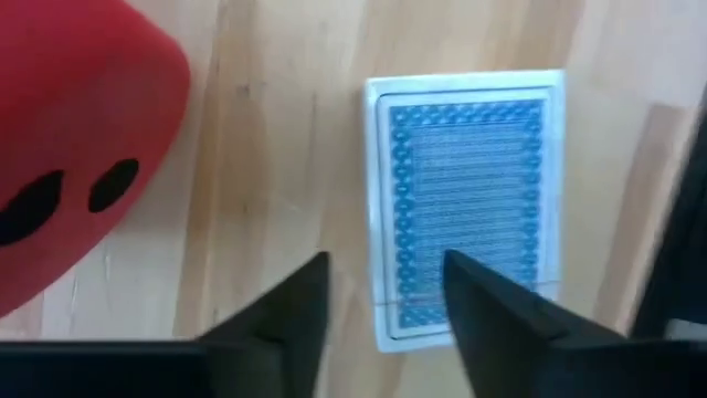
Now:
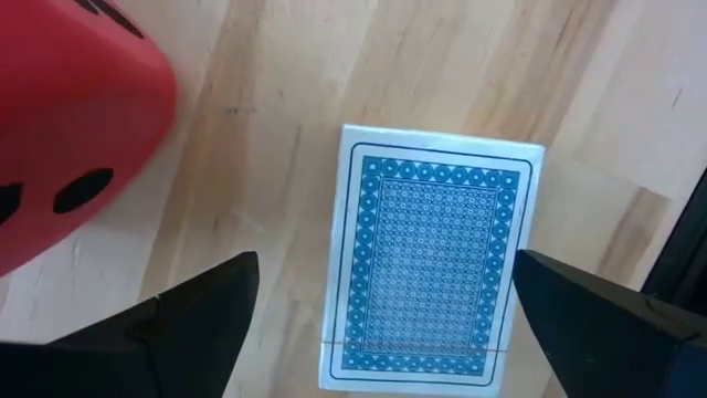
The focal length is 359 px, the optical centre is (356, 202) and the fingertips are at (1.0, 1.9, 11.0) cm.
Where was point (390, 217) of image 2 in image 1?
[424, 166]
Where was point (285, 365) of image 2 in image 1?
[338, 336]
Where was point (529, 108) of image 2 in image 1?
[540, 35]
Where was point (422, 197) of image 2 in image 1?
[452, 140]
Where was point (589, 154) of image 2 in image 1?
[602, 73]
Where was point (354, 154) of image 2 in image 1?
[379, 107]
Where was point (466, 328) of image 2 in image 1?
[514, 265]
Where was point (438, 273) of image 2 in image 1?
[478, 214]
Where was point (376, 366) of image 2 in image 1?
[432, 319]
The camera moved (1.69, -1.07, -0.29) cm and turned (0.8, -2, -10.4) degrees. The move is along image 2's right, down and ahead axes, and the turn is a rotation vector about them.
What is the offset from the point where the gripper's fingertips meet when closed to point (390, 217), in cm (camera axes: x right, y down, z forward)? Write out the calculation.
Same point in image 1: (424, 166)
Lens distortion: small
With the camera's turn undone = (424, 166) rotated by (-0.8, 2, 10.4) degrees = (442, 185)
Parallax in x = 442 - 390 = 52 px
Pixels from centre = 442 - 356 = 86 px
Depth = (focal length * move right - pixels from centre * move ahead) / parallax = (359 * 1.69 - 86 * (-0.29)) / 52 = (606.71 - (-24.94)) / 52 = 631.65 / 52 = 12.1 cm
Right of the camera = (x - centre x) * depth / focal length = (390 - 356) * 12.1 / 359 = 1.1 cm
Down from the camera = (y - centre y) * depth / focal length = (217 - 202) * 12.1 / 359 = 0.5 cm
From the fingertips = (right, down, depth) - fingertips = (1.1, 0.5, 12.1) - (1.0, 1.9, 11.0) = (0.1, -1.4, 1.1) cm
Between the fingers? no
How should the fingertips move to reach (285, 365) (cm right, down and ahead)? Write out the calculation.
Same point in image 1: (338, 336)
Lens distortion: small
With the camera's turn undone = (338, 336) rotated by (-0.8, 2, 10.4) degrees = (326, 337)
Parallax in x = 326 - 285 = 41 px
Pixels from centre = 326 - 356 = -30 px
Depth = (focal length * move right - pixels from centre * move ahead) / parallax = (359 * 1.69 - (-30) * (-0.29)) / 41 = (606.71 - 8.7) / 41 = 598.01 / 41 = 14.6 cm
Right of the camera = (x - centre x) * depth / focal length = (285 - 356) * 14.6 / 359 = -2.9 cm
Down from the camera = (y - centre y) * depth / focal length = (365 - 202) * 14.6 / 359 = 6.6 cm
From the fingertips = (right, down, depth) - fingertips = (-2.9, 6.6, 14.6) - (1.0, 1.9, 11.0) = (-3.9, 4.7, 3.6) cm
Between the fingers? no
